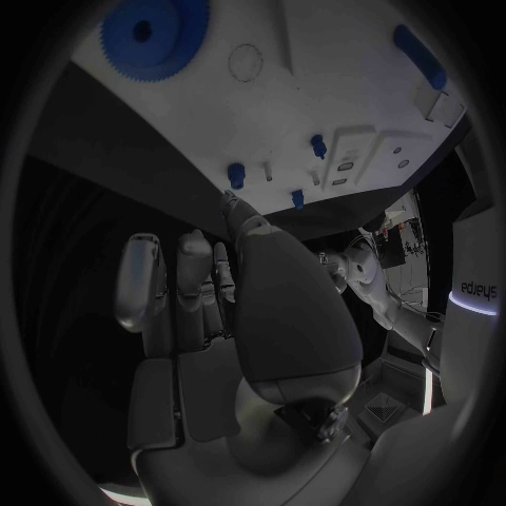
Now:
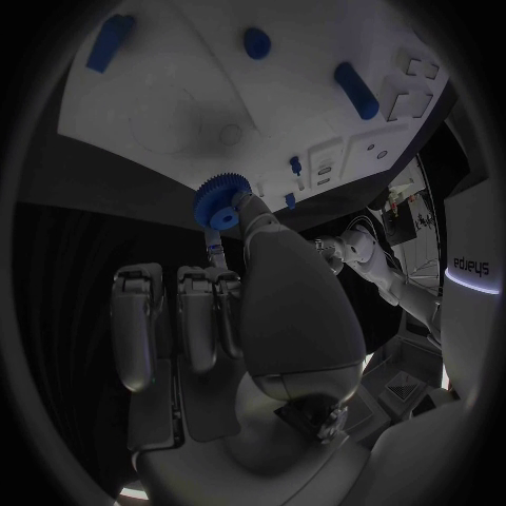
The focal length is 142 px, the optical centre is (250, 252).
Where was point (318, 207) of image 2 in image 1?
[321, 216]
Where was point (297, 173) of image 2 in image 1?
[321, 156]
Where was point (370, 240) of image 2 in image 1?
[375, 261]
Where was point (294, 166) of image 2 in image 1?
[317, 146]
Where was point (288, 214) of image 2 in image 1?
[287, 219]
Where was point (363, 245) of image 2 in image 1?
[370, 264]
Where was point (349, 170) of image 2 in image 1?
[368, 174]
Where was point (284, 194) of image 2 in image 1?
[291, 189]
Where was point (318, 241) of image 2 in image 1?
[322, 255]
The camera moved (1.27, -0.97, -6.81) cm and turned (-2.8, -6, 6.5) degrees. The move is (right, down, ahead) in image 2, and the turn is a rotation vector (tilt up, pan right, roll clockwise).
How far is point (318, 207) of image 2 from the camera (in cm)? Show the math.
In image 1: (321, 216)
Lens distortion: too large to triangulate
Depth by eye ≈ 42.5 cm
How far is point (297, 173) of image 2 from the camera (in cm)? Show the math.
In image 1: (321, 156)
Lens distortion: too large to triangulate
Depth by eye ≈ 18.8 cm
